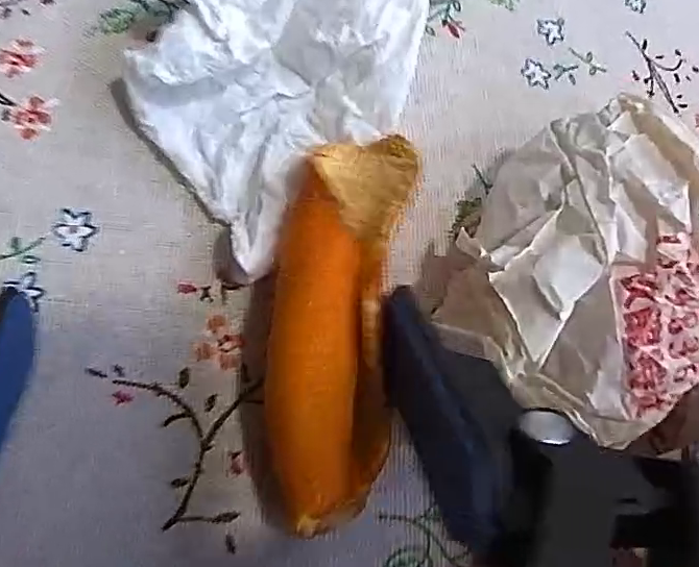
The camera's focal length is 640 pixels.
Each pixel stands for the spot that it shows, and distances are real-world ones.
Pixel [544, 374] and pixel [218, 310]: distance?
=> Around 6.4 centimeters.
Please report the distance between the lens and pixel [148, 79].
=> Around 12.5 centimeters.
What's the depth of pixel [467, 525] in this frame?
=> Around 7.9 centimeters.
